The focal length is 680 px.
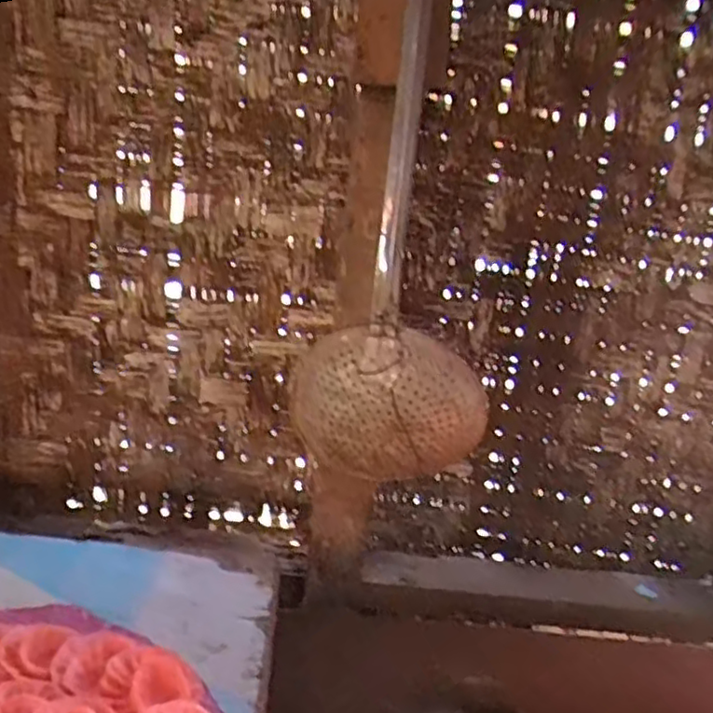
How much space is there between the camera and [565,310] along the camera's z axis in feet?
2.657

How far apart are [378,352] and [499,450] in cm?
34.0

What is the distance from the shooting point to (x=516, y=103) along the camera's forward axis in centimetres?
73.1

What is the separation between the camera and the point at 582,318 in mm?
814

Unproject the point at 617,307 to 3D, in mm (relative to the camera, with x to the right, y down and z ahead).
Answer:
(306, -58, 804)

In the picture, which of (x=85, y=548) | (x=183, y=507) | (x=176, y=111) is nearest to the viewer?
(x=85, y=548)

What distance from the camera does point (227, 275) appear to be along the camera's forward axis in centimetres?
76.8

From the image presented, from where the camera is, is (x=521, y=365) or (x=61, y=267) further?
(x=521, y=365)

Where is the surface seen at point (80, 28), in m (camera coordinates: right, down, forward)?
(-0.280, -0.333, 0.679)

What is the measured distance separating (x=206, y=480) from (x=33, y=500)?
224 millimetres

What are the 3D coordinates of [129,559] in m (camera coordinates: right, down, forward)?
(-0.214, 0.191, 0.639)

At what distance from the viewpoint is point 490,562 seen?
35.67 inches

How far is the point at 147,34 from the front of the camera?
686 mm

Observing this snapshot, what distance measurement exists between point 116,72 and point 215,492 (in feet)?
1.665

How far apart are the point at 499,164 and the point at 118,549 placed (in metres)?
0.558

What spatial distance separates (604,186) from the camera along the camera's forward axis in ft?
2.451

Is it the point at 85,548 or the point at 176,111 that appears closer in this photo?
the point at 85,548

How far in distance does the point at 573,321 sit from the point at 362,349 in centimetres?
33.4

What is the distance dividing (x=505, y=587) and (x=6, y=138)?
805mm

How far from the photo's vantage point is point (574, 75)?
72.5 centimetres

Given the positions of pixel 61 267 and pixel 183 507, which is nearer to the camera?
pixel 61 267

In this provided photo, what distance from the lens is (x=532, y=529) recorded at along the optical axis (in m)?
0.898

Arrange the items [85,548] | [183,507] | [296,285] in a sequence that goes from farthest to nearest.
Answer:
[183,507] > [296,285] > [85,548]
